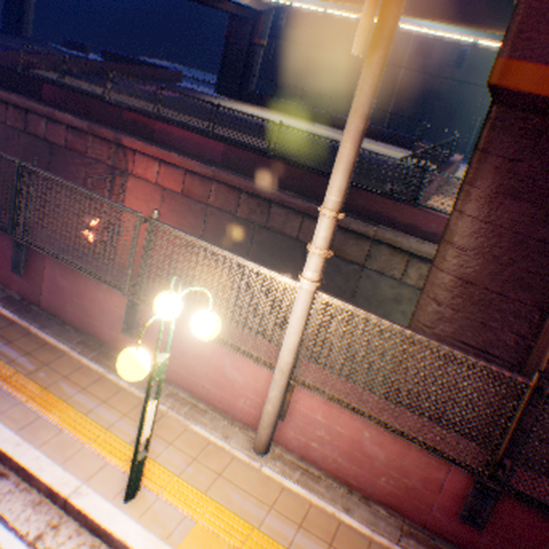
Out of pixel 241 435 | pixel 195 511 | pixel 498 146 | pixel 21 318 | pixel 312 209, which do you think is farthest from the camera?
pixel 312 209

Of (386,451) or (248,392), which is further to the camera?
(248,392)

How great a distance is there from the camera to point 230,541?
541cm

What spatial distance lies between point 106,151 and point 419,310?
16.3 m

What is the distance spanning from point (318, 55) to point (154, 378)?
48.0 metres

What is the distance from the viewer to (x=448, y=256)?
6719 millimetres

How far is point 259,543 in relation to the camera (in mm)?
5493

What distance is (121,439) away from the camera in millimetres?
6159

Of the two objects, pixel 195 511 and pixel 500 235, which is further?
pixel 500 235

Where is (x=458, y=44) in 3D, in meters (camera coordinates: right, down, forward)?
(16.02, -20.36, 43.58)

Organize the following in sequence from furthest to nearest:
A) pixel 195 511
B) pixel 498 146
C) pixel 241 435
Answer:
pixel 241 435
pixel 498 146
pixel 195 511

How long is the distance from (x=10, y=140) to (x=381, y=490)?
2211 cm

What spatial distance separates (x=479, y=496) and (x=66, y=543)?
4.11 meters

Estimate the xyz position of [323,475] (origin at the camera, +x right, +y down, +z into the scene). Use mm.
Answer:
(554, 2316, 6466)

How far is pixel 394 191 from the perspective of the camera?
15.9 m

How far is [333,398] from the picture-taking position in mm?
5997

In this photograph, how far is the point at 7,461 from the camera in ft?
18.4

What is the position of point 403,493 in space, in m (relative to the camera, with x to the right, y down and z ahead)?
(1.42, 2.38, 6.18)

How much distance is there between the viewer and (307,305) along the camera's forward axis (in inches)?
224

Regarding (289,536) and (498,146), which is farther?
(498,146)

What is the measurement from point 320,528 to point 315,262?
282 cm

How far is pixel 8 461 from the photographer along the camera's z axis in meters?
5.61

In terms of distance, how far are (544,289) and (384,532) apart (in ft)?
10.8
